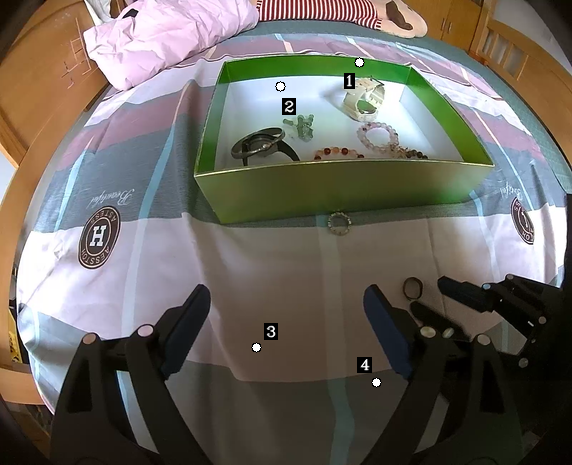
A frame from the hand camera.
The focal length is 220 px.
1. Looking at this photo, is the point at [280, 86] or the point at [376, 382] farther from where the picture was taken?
The point at [280, 86].
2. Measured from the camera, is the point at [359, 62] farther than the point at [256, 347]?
Yes.
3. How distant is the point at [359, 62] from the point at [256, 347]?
About 35.2 cm.
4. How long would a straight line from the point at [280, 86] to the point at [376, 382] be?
About 35.5 cm.
